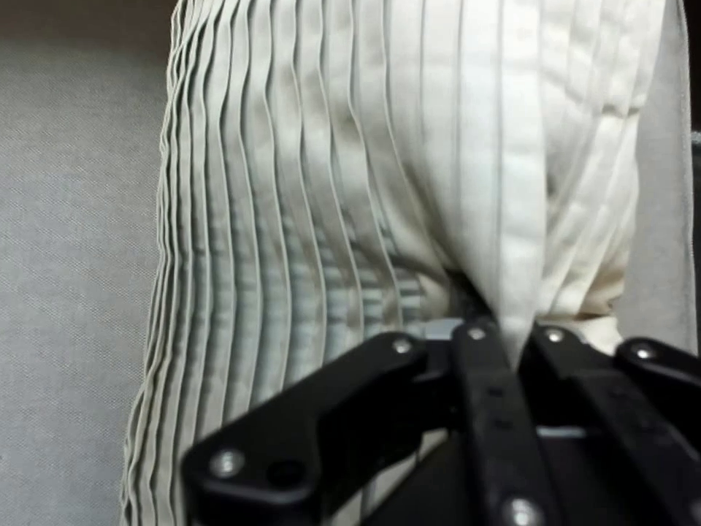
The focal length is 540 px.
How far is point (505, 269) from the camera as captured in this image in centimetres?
14.0

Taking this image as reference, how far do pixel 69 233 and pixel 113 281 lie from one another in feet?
0.134

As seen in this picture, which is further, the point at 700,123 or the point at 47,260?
the point at 700,123

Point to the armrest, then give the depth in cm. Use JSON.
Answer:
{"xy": [661, 220], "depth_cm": 38.6}

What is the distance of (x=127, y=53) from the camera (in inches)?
14.95

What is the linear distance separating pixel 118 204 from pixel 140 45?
115 millimetres

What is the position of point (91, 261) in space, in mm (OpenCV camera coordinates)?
(-166, -1, 354)

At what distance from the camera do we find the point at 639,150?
1.267 ft

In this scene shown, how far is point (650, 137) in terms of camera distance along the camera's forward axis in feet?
1.280

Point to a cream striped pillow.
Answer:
(256, 183)

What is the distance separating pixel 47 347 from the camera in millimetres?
339

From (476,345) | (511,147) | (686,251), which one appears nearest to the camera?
(476,345)

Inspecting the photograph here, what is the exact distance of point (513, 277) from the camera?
0.139 metres

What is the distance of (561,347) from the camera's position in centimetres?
12.4

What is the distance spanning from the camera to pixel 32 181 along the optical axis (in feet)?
1.152

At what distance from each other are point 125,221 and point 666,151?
392 mm

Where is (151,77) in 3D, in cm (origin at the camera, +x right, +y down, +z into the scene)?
(-13.9, -12.9, 38.2)

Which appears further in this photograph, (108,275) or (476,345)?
(108,275)

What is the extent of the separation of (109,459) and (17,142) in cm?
20.8
